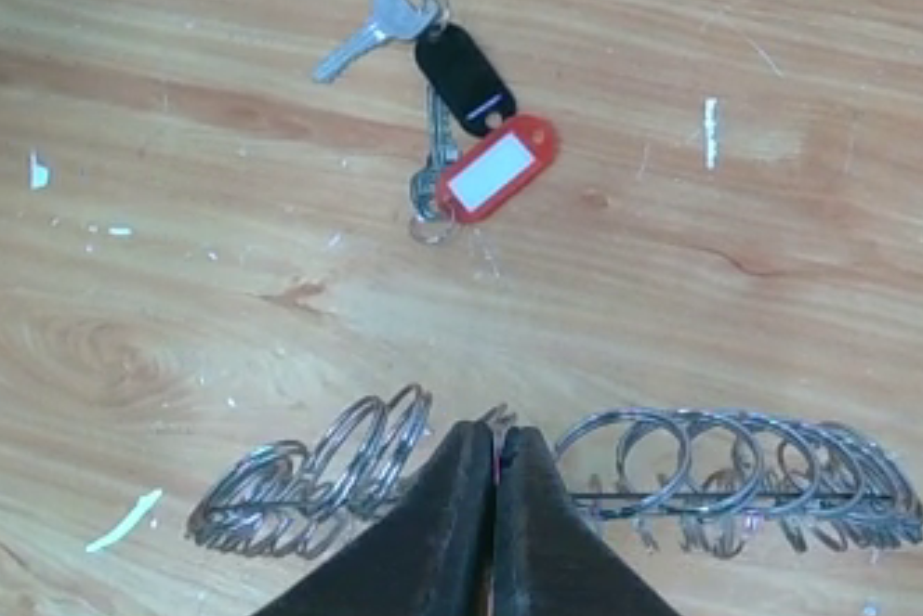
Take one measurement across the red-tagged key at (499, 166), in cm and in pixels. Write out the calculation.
Physical size ≈ 4.9 cm
Endpoints: (444, 211), (551, 125)
Size in pixels = √((551 − 444)² + (211 − 125)²) = 137 px
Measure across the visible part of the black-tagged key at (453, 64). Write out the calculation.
Physical size ≈ 4.4 cm
Endpoints: (430, 31), (498, 126)
Size in pixels = √((498 − 430)² + (126 − 31)²) = 117 px
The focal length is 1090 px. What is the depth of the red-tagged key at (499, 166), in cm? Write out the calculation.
Distance = focal length × physical size ÷ size in pixels = 1090 × 4.9 ÷ 137 = 39.0 cm
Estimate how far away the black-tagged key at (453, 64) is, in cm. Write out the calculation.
Distance = focal length × physical size ÷ size in pixels = 1090 × 4.4 ÷ 117 = 41.0 cm
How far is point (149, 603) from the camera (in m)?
0.378
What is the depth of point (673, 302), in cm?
37.7
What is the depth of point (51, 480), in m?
0.390
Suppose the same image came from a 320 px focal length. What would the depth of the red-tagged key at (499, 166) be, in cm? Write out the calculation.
Distance = focal length × physical size ÷ size in pixels = 320 × 4.9 ÷ 137 = 11.4 cm
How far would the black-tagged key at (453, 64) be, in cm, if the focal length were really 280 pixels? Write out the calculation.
Distance = focal length × physical size ÷ size in pixels = 280 × 4.4 ÷ 117 = 10.5 cm
